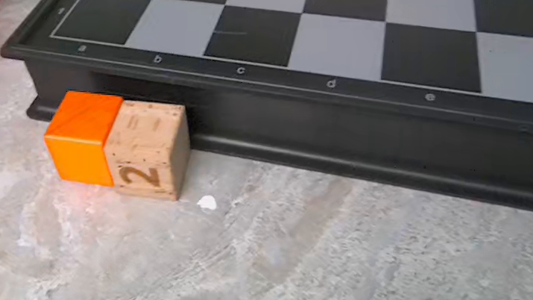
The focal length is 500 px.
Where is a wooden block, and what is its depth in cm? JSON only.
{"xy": [149, 152], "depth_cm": 21.0}
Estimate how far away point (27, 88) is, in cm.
28.7
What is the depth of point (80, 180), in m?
0.236
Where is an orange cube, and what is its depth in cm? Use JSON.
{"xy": [85, 136], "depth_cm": 21.9}
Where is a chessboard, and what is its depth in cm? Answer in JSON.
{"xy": [467, 5], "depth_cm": 23.7}
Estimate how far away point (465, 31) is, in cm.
22.6
